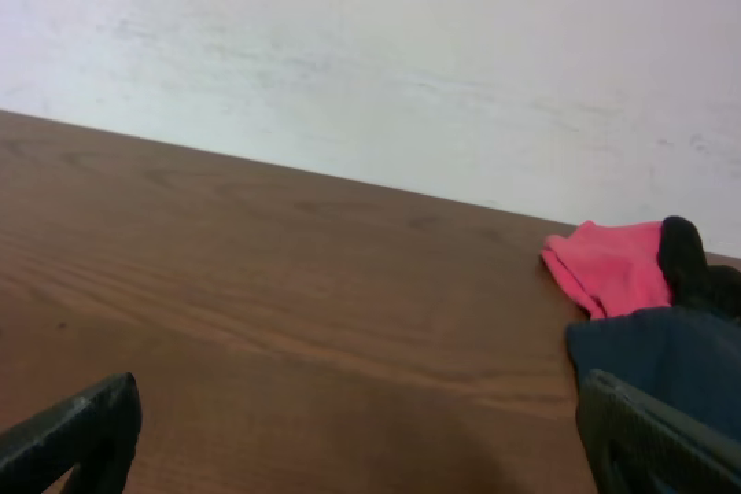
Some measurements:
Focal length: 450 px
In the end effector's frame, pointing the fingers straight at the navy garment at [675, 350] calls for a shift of 0.23 m right and 0.13 m down.
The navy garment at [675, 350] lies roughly 0.33 m from the fingertips.
